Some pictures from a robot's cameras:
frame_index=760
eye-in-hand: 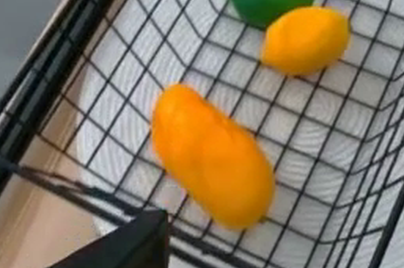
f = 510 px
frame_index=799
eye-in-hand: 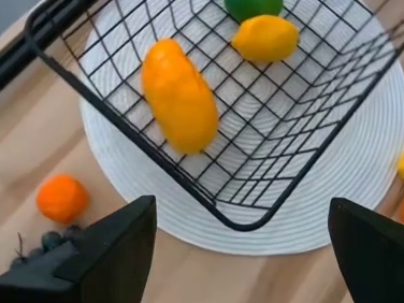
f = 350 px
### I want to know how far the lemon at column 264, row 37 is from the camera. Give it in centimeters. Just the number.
35.0

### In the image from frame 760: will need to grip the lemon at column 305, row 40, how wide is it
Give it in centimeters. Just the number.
6.2

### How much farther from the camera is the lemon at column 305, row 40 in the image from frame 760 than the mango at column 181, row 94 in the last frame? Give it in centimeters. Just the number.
4.9

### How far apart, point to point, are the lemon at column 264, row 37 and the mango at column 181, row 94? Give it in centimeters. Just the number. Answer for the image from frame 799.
10.7

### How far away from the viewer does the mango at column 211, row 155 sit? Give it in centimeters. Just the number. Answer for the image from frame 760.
33.6

